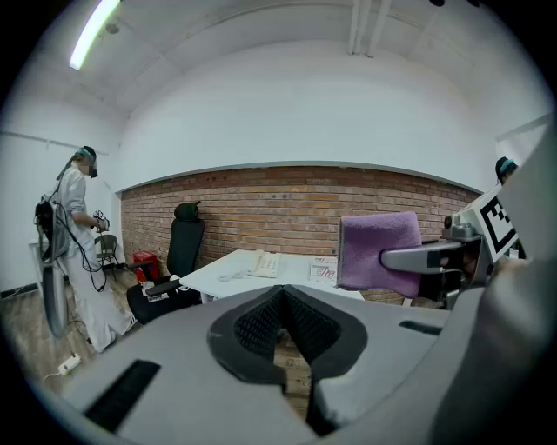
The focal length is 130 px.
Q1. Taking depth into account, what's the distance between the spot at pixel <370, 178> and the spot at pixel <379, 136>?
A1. About 32.2 centimeters apart.

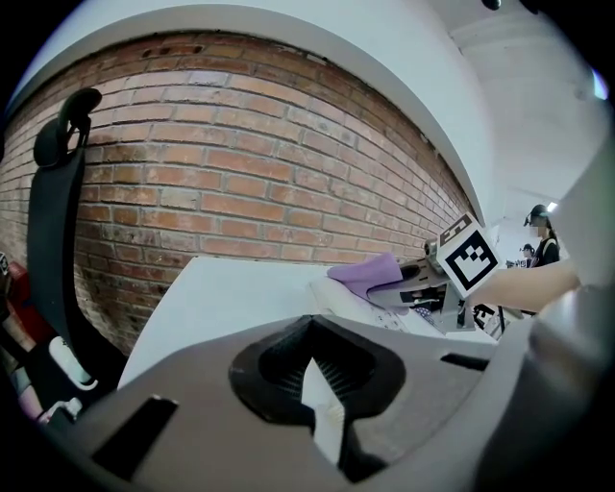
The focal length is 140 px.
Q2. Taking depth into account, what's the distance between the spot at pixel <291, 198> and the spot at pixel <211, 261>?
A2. About 29.3 centimeters apart.

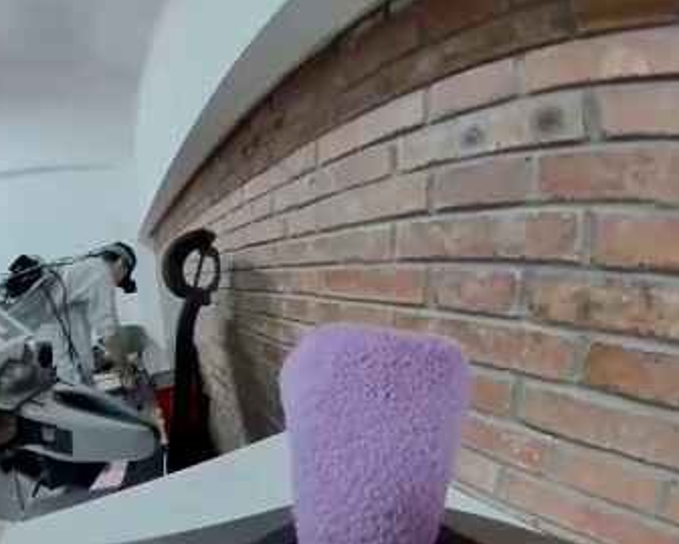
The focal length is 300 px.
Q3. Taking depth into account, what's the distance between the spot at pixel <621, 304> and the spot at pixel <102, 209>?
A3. About 330.9 centimeters apart.

